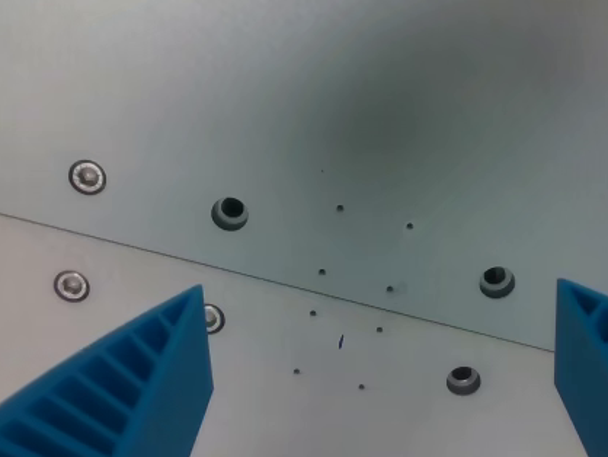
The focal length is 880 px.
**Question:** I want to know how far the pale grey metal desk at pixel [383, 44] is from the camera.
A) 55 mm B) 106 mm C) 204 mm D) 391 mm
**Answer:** D)

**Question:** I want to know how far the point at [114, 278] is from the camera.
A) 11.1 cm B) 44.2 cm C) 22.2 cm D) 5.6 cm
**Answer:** B)

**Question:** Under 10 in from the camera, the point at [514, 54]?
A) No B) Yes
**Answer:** A)

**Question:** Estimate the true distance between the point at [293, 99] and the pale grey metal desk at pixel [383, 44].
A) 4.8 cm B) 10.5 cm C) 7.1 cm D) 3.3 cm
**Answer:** A)

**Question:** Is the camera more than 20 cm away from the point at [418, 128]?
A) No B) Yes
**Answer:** B)

